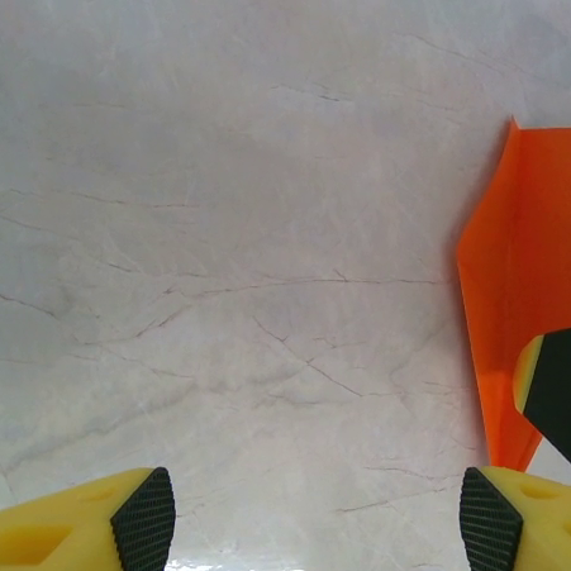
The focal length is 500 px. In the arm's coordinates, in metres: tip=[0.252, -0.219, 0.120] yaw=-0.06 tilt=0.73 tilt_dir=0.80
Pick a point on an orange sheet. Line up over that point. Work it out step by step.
Orange sheet: pixel (539, 247)
Going straight down, the gripper lands at: (173, 422)
Gap right in the image ≈ 0.177 m
Gap up in the image ≈ 0.076 m
Image right, in the arm's axes = (cos(yaw), sin(yaw)) = (cos(-0.06), sin(-0.06)) = (0.998, -0.060)
Image up, in the arm's axes = (-sin(yaw), cos(yaw)) = (0.060, 0.998)
Move = gap right × image right + gap up × image up = 0.177 × (0.998, -0.060) + 0.076 × (0.060, 0.998) = (0.181, 0.065) m
Target = tip + move = (0.252, -0.219) + (0.181, 0.065) = (0.433, -0.154) m
Length of the move = √(0.181² + 0.065²) = 0.192 m
Lined up already (within 0.02 m)? 0.192 ≥ 0.02, so no
